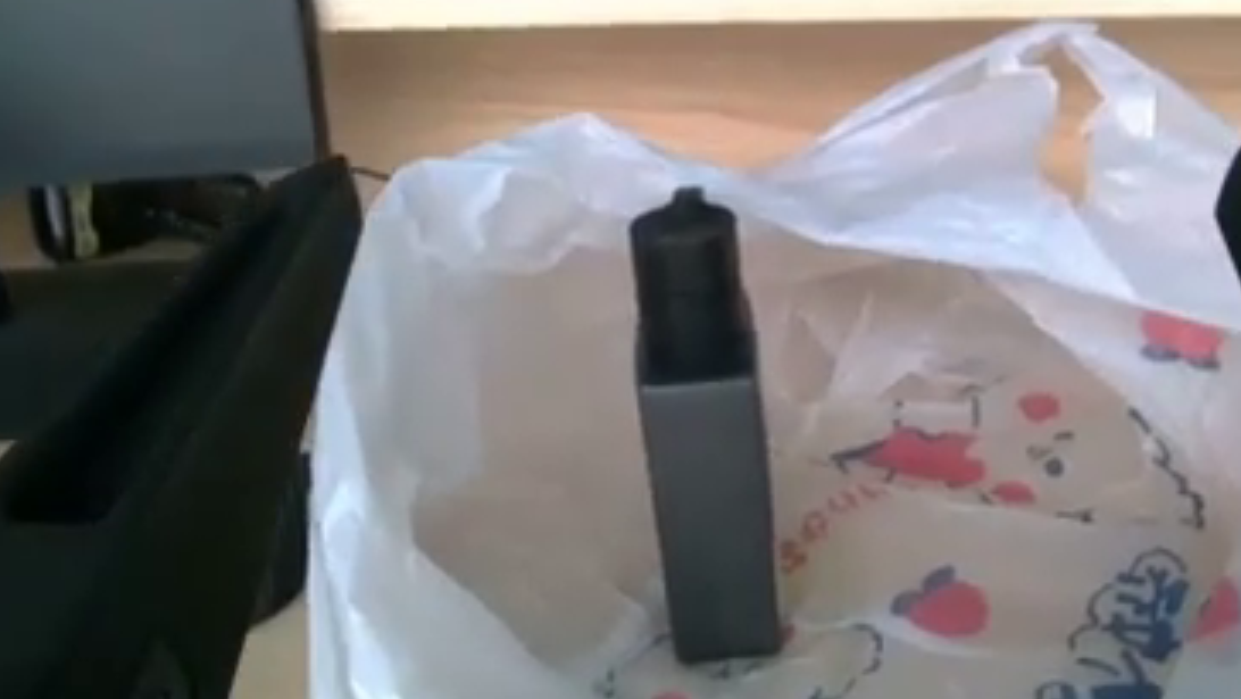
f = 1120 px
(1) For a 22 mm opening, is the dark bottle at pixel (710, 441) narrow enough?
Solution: no
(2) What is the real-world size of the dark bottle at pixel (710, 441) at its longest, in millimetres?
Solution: around 142 mm
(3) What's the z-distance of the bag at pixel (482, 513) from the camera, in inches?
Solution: around 15.2 in
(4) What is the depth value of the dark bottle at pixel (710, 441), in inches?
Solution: around 12.2 in
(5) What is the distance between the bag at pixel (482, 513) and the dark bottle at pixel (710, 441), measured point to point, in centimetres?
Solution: around 11.6 cm
